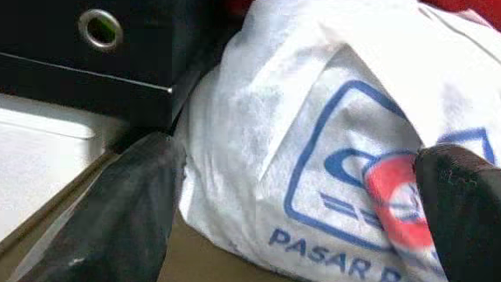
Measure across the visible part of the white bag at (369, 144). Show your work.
Physical size: about 23.5 cm
Edge pixels: (303, 278), (437, 9)
Size in pixels = sqrt((437 - 303)^2 + (278 - 9)^2) = 301 px
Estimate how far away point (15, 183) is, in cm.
31.9
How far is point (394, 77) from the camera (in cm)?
22.0
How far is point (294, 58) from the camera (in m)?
0.250
